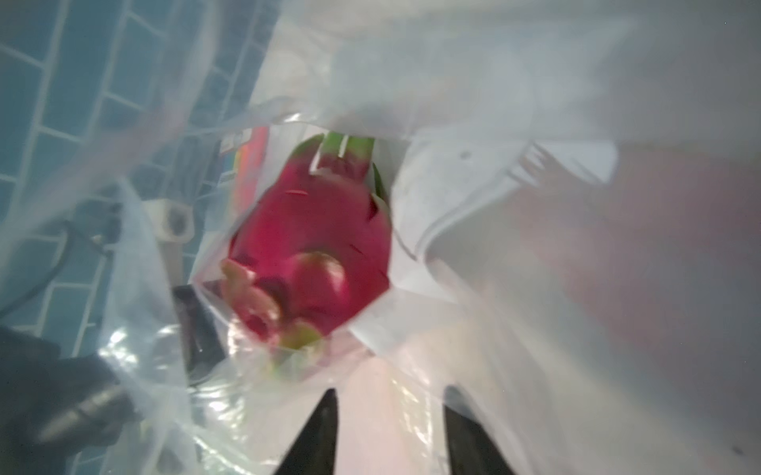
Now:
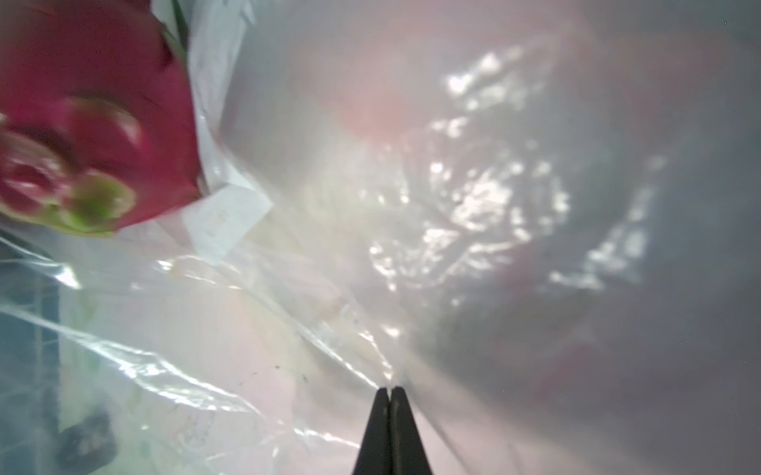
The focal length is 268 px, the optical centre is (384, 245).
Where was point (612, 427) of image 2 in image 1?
out of view
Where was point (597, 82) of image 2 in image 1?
out of view
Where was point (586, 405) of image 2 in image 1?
out of view
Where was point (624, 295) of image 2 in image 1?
out of view
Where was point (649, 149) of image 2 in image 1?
out of view
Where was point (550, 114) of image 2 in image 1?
out of view
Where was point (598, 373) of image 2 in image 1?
out of view
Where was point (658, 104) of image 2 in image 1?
out of view
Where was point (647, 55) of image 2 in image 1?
out of view
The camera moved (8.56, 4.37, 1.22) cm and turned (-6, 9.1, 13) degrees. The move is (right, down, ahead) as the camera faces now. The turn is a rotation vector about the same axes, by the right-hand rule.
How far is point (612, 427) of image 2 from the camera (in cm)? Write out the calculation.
Match in image 1: out of view, so can't triangulate
Estimated depth: about 8.3 cm
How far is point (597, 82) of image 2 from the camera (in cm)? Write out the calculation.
Match in image 1: out of view, so can't triangulate
Estimated depth: about 8.0 cm
